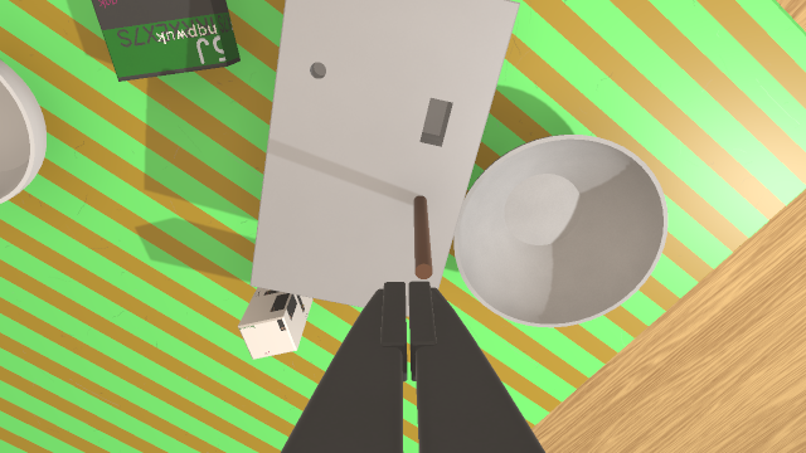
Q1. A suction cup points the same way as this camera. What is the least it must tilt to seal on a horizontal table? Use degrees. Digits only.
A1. 24

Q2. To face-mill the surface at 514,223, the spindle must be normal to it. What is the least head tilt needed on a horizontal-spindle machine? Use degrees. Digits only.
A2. 89

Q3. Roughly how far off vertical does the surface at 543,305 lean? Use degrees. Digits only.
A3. 31

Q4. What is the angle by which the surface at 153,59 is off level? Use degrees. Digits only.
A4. 0

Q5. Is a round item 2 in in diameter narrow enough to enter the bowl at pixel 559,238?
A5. Yes.

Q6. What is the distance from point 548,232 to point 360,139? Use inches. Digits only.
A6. 5

